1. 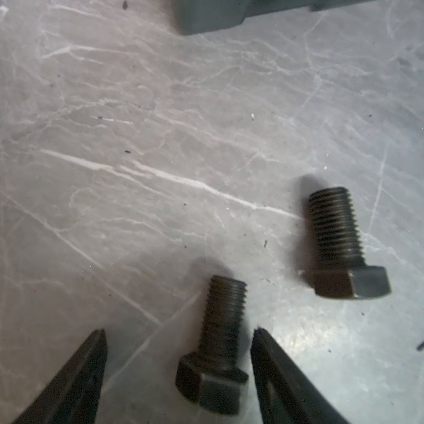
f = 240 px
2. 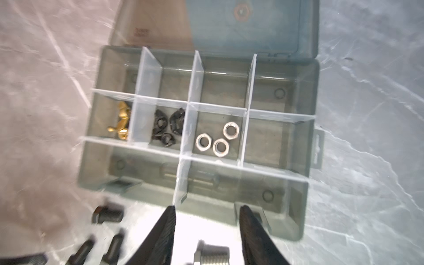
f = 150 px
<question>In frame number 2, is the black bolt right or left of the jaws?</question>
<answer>left</answer>
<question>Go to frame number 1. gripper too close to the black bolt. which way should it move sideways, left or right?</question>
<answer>left</answer>
